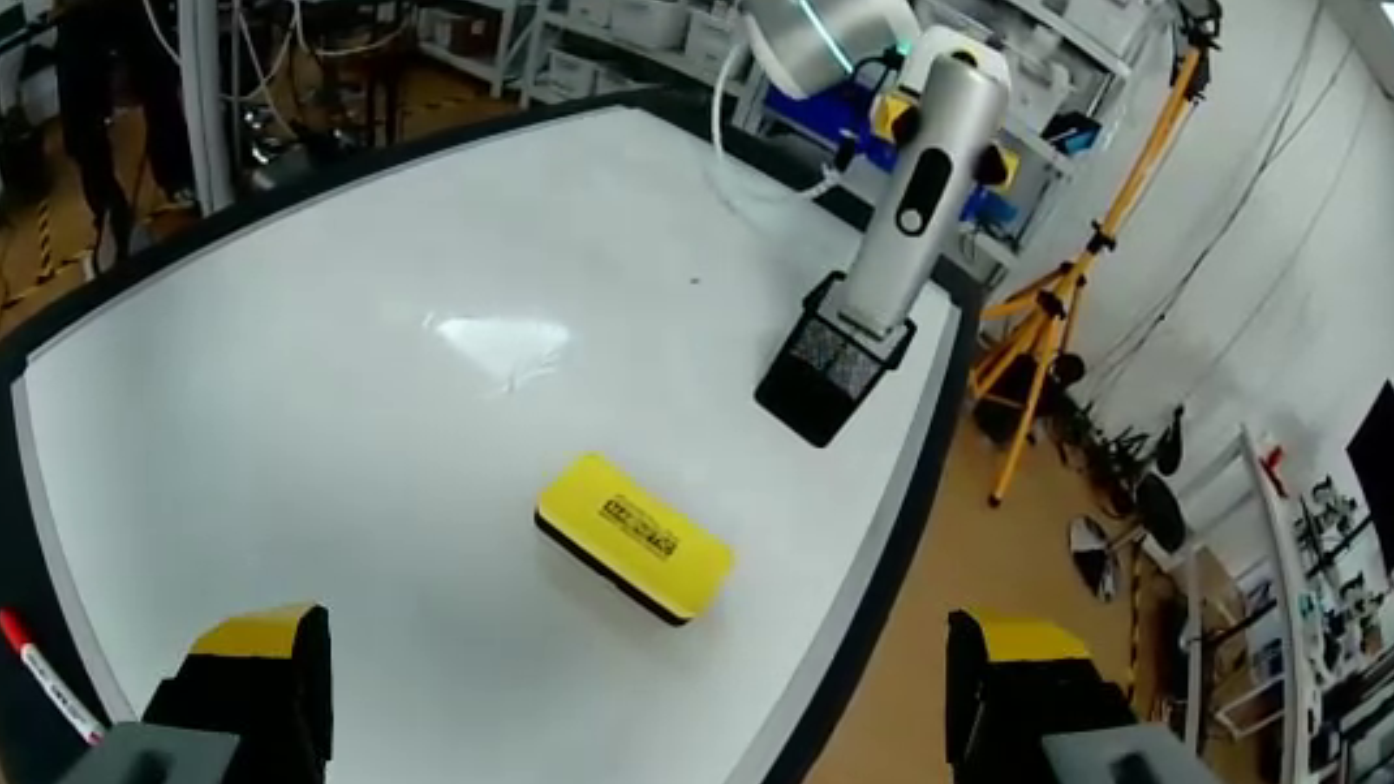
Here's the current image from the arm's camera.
1. What's your best estimate of how long the yellow block eraser seen at [668, 563] is?
[A] 16 centimetres [B] 11 centimetres
[B] 11 centimetres
2. If I'm looking through this camera, how far away is the yellow block eraser seen at [668, 563]?
[A] 19 centimetres [B] 28 centimetres [C] 13 centimetres [D] 9 centimetres
[B] 28 centimetres
